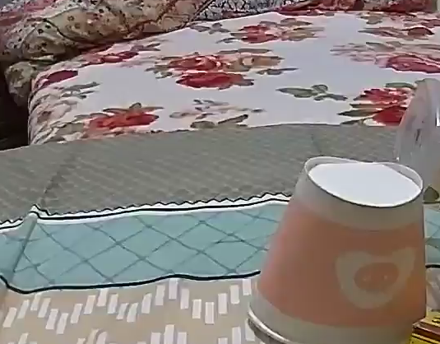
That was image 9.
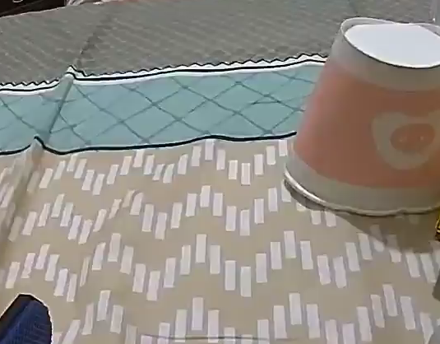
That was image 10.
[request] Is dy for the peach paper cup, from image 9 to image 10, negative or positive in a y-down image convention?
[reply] negative
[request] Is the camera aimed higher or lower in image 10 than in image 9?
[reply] lower
